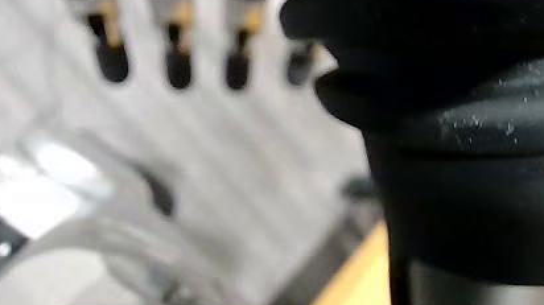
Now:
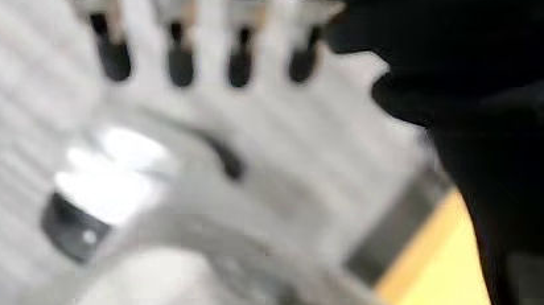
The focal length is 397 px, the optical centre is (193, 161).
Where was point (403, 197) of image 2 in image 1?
[322, 244]
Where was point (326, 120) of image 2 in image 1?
[255, 164]
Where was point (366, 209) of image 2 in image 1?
[287, 253]
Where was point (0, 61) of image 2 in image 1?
out of view
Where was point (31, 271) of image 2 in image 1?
out of view
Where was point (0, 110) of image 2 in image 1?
out of view
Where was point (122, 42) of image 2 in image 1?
on the gripper
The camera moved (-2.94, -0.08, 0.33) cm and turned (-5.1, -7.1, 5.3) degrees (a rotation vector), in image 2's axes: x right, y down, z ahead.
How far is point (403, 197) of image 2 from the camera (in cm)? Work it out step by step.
Match in image 1: (322, 244)
Lens distortion: small
Corrected for the turn = (322, 244) rotated by (5.1, 7.1, -5.3) degrees = (383, 196)
Shift in x = 383 - 403 = -20 px
Pixels from centre = 383 - 193 = 190 px
Depth = (focal length * move right - pixels from centre * move ahead) / shift = (397 * (-2.94) - 190 * 0.33) / (-20) = (-1167.18 - 62.7) / (-20) = -1229.88 / (-20) = 61.5 cm
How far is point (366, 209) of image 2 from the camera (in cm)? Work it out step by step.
Match in image 1: (287, 253)
Lens distortion: small
Corrected for the turn = (287, 253) rotated by (5.1, 7.1, -5.3) degrees = (346, 208)
Shift in x = 346 - 366 = -20 px
Pixels from centre = 346 - 193 = 153 px
Depth = (focal length * move right - pixels from centre * move ahead) / shift = (397 * (-2.94) - 153 * 0.33) / (-20) = (-1167.18 - 50.49) / (-20) = -1217.67 / (-20) = 60.9 cm
